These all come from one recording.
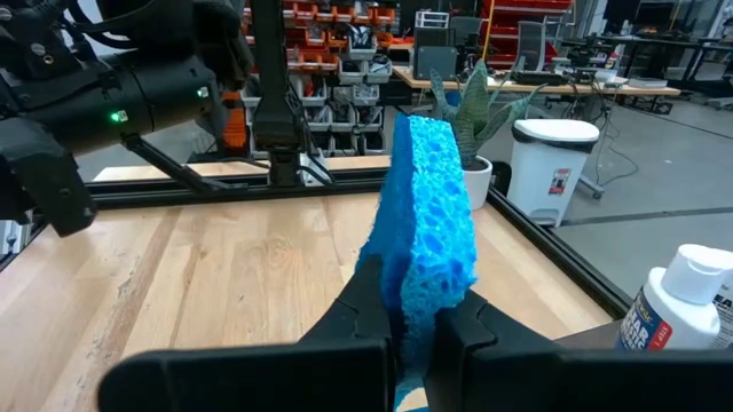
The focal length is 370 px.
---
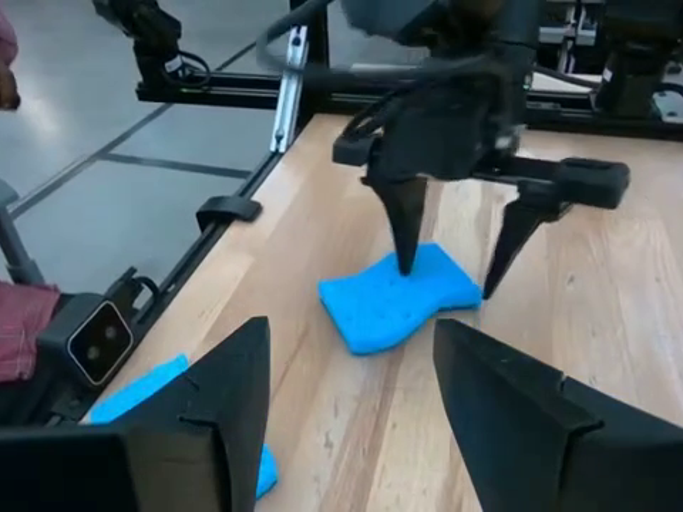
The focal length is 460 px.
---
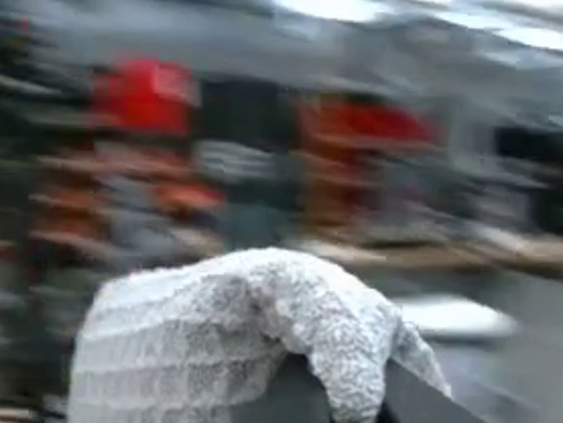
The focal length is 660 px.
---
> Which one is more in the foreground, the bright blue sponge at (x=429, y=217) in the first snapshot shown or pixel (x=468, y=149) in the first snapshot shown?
The bright blue sponge at (x=429, y=217) in the first snapshot shown.
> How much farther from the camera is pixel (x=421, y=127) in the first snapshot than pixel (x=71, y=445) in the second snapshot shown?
6.7 cm.
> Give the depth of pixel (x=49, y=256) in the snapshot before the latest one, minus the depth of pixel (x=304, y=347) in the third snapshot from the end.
167.2 cm.
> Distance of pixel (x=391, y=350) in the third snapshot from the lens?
About 10.7 cm.
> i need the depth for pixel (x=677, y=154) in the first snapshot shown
About 355.3 cm.
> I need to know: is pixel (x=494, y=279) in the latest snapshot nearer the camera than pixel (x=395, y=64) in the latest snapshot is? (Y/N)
Y.
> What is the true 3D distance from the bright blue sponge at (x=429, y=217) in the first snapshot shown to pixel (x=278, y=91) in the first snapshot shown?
About 54.3 cm.
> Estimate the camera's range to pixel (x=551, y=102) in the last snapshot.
About 452.4 cm.
